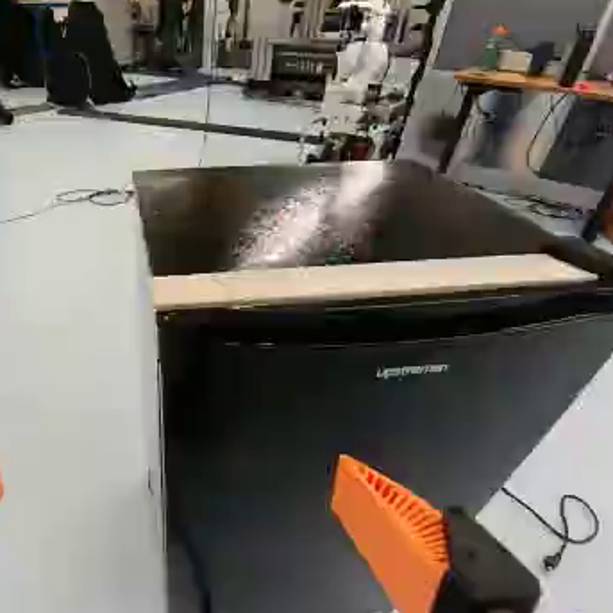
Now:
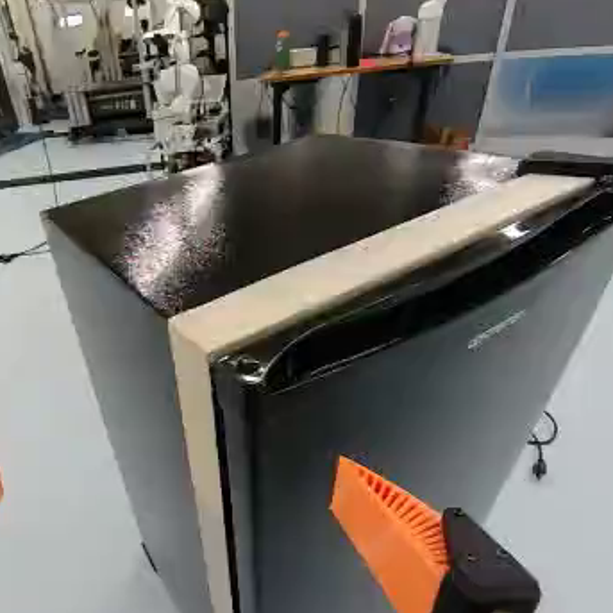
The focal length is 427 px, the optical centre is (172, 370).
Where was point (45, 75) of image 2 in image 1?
[245, 18]
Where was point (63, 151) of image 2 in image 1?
[232, 101]
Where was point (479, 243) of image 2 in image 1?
[439, 297]
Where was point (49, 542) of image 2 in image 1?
[79, 440]
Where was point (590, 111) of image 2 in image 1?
out of view
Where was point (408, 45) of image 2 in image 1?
out of view
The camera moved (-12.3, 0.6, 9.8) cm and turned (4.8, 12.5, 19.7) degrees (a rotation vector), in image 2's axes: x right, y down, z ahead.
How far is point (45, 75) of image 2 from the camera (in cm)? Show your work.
Match in image 1: (245, 18)
Lens distortion: small
Corrected for the turn = (245, 18) rotated by (-4.8, -12.5, -19.7) degrees = (40, 81)
Disparity in y = 81 − 75 = 6 px, too small to triangulate
Depth by eye ≈ 662.4 cm
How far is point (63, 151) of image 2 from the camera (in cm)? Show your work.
Match in image 1: (232, 101)
Lens distortion: small
Corrected for the turn = (232, 101) rotated by (-4.8, -12.5, -19.7) degrees = (54, 156)
Disparity in x = 54 − 63 = -9 px, too small to triangulate
Depth by eye ≈ 527.3 cm
